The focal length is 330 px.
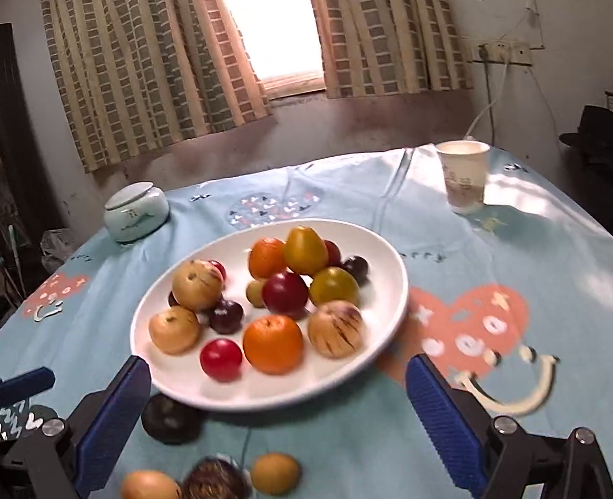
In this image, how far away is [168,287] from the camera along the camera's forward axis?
0.33 metres

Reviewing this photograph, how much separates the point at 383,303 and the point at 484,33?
1119 millimetres

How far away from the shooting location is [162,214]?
1.926ft

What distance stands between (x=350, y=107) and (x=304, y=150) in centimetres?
23.0

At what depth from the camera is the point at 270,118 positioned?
1091 millimetres

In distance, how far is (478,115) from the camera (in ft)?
3.05

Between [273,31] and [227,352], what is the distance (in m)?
1.09

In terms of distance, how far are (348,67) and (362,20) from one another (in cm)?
16.5

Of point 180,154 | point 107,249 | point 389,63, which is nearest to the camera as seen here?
point 107,249

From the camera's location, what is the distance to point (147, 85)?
94.2 centimetres

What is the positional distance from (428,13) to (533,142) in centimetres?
60.9

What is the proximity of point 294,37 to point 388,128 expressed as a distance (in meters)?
0.46

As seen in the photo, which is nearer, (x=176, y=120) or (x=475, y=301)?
(x=475, y=301)

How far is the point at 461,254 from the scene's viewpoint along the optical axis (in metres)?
0.31

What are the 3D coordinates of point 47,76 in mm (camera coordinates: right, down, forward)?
(-1205, -862, 1006)

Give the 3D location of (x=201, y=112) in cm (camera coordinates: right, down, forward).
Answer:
(-32.9, -44.7, 93.9)

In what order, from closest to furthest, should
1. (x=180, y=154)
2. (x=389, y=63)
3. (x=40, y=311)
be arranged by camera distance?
(x=40, y=311) < (x=389, y=63) < (x=180, y=154)

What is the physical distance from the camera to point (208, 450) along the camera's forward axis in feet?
0.61

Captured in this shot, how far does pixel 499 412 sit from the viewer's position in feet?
0.53

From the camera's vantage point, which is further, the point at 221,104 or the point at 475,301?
the point at 221,104

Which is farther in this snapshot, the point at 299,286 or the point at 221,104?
the point at 221,104

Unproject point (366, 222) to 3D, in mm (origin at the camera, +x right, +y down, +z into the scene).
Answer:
(77, -34, 410)

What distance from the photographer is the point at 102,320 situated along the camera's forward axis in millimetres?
344
